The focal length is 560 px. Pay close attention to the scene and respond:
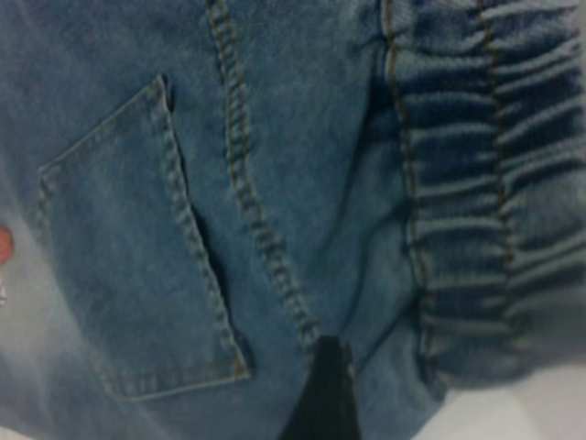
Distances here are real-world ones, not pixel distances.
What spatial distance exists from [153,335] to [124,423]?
0.069 m

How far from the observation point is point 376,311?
151mm

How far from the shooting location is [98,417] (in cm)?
29.8

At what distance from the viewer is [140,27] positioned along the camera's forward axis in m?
0.203

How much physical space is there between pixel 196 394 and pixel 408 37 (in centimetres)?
16.1

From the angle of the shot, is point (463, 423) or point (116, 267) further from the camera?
point (116, 267)

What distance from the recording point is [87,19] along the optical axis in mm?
219

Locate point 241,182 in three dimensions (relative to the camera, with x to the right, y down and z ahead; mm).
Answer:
(-15, -13, 175)

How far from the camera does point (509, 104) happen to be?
0.399ft

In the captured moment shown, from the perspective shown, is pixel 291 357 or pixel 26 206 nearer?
pixel 291 357

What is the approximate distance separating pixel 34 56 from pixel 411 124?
192mm

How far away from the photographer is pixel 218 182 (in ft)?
0.601

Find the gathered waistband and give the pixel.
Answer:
(485, 202)

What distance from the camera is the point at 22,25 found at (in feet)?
0.816

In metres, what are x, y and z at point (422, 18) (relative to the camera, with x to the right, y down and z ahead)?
(0.030, -0.046, 0.126)

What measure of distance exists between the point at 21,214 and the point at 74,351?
0.259 ft

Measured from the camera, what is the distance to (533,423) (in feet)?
0.468
